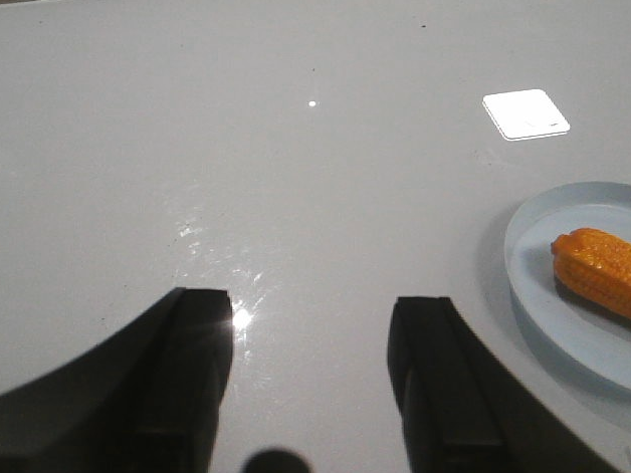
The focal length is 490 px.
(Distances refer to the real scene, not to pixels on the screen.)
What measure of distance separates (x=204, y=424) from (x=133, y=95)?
1.706ft

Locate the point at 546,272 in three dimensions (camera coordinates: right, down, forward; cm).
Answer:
(17.4, 2.7, 37.7)

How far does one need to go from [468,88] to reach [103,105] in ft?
1.292

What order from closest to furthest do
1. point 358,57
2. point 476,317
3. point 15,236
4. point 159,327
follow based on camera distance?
point 159,327 < point 476,317 < point 15,236 < point 358,57

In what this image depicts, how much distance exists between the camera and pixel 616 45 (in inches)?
22.82

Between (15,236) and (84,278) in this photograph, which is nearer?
(84,278)

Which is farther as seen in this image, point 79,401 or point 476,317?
point 476,317

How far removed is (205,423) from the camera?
0.088 m

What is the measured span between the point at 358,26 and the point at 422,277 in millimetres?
387

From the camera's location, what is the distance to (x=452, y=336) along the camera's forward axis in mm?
97

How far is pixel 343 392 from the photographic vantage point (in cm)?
32.4

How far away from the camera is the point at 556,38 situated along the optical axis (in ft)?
1.943

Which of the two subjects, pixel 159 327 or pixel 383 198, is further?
pixel 383 198

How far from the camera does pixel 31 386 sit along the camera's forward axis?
0.075 meters

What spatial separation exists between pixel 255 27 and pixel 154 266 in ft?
1.244

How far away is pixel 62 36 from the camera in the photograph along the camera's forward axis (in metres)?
0.621

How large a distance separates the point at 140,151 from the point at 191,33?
224mm

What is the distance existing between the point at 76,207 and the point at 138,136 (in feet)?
0.331

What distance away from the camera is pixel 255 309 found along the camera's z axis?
0.364 meters

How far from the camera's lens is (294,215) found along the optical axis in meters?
0.421

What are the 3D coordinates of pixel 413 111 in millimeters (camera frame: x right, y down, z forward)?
(102, -130, 509)

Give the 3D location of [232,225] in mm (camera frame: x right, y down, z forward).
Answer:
(-70, -9, 416)

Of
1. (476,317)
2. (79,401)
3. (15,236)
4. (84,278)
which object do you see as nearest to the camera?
(79,401)
